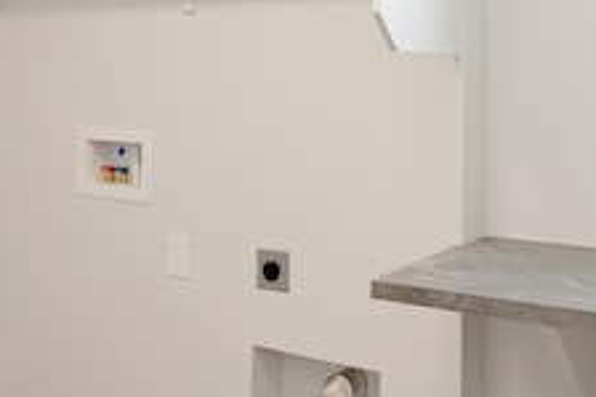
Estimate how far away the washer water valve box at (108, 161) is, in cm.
277.1
